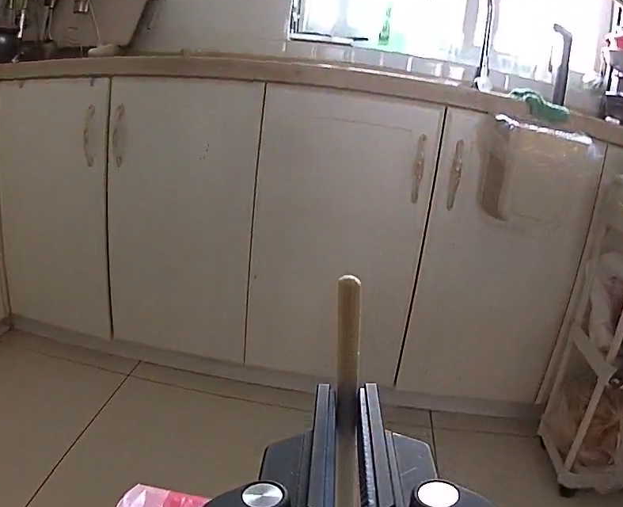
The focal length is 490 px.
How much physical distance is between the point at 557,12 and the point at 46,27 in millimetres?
1725

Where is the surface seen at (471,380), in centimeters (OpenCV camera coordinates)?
(38.9, 30.9, 111.8)

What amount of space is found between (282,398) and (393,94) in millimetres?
770

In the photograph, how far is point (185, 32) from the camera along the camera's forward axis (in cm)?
145.5

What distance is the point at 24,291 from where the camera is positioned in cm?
121.9

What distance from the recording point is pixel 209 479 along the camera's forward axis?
0.907 metres

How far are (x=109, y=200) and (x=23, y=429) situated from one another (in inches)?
22.80

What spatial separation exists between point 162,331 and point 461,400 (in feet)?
2.552

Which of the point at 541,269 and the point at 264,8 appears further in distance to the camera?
the point at 264,8

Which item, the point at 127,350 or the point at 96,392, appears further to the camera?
the point at 127,350

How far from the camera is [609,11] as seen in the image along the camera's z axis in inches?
50.99

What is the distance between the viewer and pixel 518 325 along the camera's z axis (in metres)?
1.051

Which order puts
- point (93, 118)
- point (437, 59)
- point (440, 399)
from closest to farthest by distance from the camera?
1. point (93, 118)
2. point (440, 399)
3. point (437, 59)

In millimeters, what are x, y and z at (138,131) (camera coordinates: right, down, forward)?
(-393, -276, 1034)

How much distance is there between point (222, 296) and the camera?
1.137m

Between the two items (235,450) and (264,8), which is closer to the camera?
(235,450)

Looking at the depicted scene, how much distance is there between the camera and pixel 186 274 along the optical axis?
44.52 inches

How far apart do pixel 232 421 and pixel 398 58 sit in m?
1.157

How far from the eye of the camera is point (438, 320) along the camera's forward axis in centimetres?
107.7

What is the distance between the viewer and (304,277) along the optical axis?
1.093 m

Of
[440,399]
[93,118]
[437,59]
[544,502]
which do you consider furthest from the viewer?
[437,59]

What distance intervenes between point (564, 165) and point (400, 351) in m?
0.564

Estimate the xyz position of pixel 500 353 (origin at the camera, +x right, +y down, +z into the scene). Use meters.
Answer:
(0.449, 0.236, 1.082)
